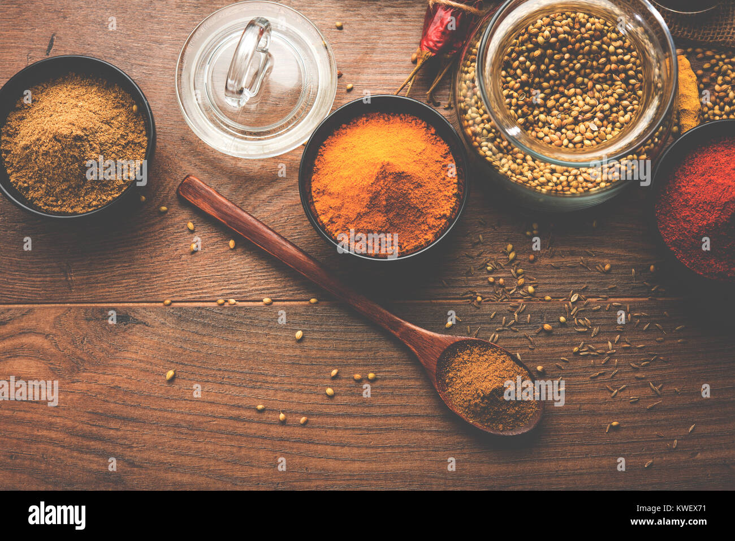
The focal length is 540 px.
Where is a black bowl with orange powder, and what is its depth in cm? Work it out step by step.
Location: (384, 177)
Edges: (301, 202), (466, 154)
Apparent size = sqrt((466 - 301)**2 + (202 - 154)**2) = 172 px
Real size ~ 8.0 cm
Distance = focal length * real size / apparent size = 540 * 8.0 / 172 = 25.1 cm
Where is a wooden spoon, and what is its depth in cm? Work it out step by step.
Location: (335, 286)
Edges: (182, 181), (535, 425)
Apparent size = sqrt((535 - 182)**2 + (425 - 181)**2) = 429 px
Real size ~ 21.1 cm
Distance = focal length * real size / apparent size = 540 * 21.1 / 429 = 26.6 cm
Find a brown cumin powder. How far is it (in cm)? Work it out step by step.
Location: (485, 386)
Edges: (449, 354), (527, 423)
Apparent size = sqrt((527 - 449)**2 + (423 - 354)**2) = 104 px
Real size ~ 5.1 cm
Distance = focal length * real size / apparent size = 540 * 5.1 / 104 = 26.5 cm
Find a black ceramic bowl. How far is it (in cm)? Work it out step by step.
Location: (382, 107)
Edges: (300, 166), (466, 151)
Apparent size = sqrt((466 - 300)**2 + (166 - 151)**2) = 167 px
Real size ~ 7.9 cm
Distance = focal length * real size / apparent size = 540 * 7.9 / 167 = 25.5 cm
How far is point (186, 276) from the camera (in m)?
0.273
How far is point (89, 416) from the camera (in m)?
0.273
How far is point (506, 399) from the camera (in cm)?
26.2
